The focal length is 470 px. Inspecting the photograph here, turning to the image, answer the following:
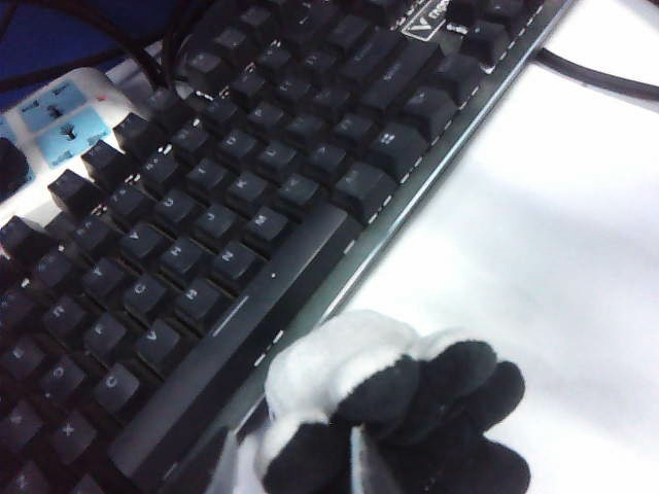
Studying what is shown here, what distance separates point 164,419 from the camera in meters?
0.149

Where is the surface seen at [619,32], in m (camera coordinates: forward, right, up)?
(0.258, 0.155, 0.119)

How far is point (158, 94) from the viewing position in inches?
8.71

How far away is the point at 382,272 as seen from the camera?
202 mm

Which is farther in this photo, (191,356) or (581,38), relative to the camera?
(581,38)

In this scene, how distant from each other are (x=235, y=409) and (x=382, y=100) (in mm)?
137

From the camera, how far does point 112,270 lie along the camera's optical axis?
0.179 metres

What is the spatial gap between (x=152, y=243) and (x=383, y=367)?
0.113 metres

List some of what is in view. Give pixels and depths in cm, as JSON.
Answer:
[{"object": "octopus", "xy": [391, 413], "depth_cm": 11.4}]

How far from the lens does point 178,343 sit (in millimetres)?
160

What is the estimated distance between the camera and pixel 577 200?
8.08 inches

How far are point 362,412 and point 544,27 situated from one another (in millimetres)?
212

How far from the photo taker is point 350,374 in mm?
112

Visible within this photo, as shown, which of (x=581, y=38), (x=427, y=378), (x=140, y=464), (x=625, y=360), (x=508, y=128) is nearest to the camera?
(x=427, y=378)

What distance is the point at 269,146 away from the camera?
7.85 inches

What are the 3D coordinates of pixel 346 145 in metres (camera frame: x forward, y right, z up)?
(0.195, 0.003, 0.043)

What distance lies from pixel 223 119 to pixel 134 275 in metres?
0.077

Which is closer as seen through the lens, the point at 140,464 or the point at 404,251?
the point at 140,464
